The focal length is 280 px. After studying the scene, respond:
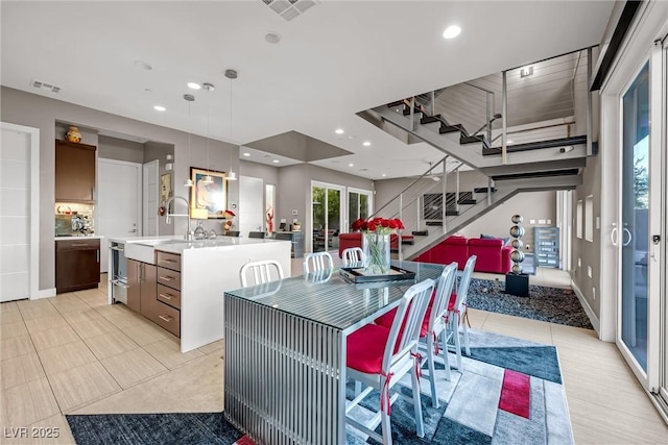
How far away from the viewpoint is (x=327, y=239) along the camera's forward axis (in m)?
9.74

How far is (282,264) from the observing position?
353 centimetres

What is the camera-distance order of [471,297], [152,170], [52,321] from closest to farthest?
[52,321] < [471,297] < [152,170]

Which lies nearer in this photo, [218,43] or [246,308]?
[246,308]

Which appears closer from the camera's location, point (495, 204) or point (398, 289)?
point (398, 289)

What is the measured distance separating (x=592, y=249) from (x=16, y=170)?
7522mm

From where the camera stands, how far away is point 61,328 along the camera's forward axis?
303 cm

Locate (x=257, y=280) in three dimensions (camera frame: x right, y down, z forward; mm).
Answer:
(-601, 458, 2213)

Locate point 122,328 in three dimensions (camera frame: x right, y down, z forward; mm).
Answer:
(-2283, 1150, 3051)

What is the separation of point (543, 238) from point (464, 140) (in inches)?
210

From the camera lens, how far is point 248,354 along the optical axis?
5.10 ft

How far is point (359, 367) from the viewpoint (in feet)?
4.50

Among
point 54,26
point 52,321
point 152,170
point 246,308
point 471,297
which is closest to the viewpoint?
point 246,308

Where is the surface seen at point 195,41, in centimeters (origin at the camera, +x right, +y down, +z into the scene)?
(-137, -180, 281)

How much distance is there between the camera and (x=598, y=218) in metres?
2.87

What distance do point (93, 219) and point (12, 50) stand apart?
282 centimetres

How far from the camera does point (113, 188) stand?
19.7ft

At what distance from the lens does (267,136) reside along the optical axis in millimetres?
5844

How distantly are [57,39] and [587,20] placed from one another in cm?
493

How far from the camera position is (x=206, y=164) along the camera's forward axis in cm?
595

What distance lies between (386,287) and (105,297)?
4.46 metres

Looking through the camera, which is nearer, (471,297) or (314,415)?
(314,415)

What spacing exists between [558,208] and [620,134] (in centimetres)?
605
